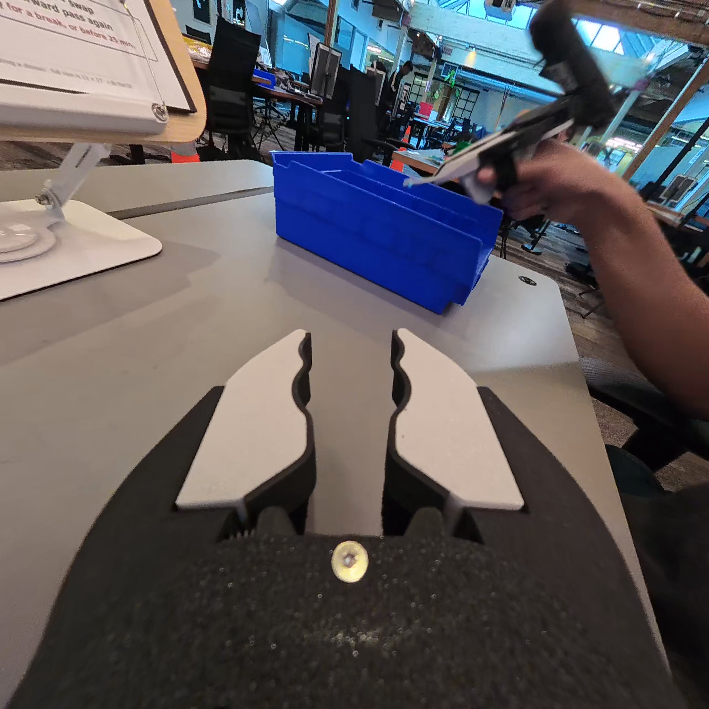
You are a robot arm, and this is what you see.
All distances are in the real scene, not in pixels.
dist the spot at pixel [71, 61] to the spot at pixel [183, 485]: 0.308 m.
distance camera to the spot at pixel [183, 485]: 0.064 m.
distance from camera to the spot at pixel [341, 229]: 0.379 m.
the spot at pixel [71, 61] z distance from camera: 0.202 m.
